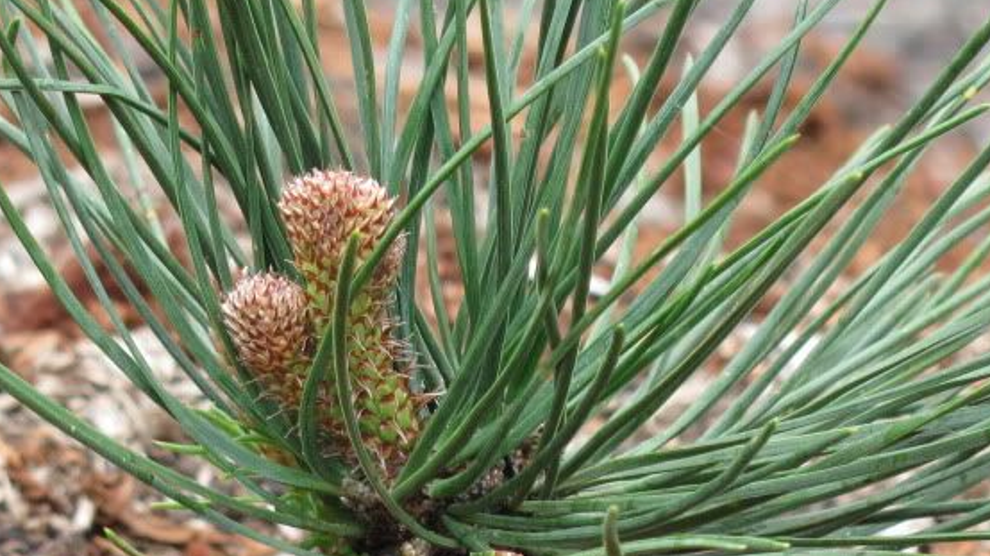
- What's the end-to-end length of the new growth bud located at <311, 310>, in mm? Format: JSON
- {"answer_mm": 40}
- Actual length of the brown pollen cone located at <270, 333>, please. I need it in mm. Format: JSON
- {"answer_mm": 19}
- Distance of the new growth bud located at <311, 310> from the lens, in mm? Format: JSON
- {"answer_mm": 355}
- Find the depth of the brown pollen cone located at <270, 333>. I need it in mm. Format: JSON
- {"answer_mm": 351}
